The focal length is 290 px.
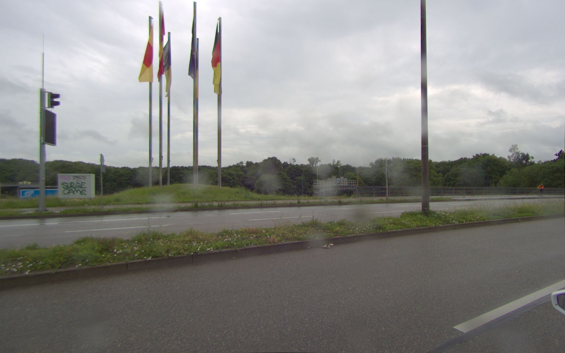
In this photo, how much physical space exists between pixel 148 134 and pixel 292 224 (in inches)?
1198

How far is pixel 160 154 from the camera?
30397 millimetres

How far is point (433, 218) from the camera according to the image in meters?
9.00

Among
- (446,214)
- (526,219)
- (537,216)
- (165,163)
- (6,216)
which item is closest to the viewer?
(446,214)

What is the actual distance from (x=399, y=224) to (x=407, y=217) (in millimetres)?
879

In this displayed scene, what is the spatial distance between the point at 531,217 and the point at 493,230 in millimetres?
4621

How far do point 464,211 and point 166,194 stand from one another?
64.5 feet

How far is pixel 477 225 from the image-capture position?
30.0 feet

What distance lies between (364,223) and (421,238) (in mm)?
1391

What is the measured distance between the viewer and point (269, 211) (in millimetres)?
14477

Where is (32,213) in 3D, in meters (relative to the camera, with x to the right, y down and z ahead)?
(-12.33, 1.63, 14.17)

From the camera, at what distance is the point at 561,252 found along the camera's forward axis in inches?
230

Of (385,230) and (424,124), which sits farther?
(424,124)

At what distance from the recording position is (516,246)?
6.40m

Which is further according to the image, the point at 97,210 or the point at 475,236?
the point at 97,210

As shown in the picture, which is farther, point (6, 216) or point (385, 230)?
point (6, 216)

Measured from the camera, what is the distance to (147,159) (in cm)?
3272

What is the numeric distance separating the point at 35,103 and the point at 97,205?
5714 mm

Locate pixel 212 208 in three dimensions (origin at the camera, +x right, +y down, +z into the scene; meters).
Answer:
(-4.50, 1.75, 17.93)

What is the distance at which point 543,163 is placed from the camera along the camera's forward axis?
62.6 m

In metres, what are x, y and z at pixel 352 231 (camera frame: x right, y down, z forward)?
(1.63, 1.23, 7.03)

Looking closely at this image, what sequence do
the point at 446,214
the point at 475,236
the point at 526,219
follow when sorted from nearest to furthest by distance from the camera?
the point at 475,236 < the point at 446,214 < the point at 526,219

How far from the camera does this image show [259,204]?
765 inches
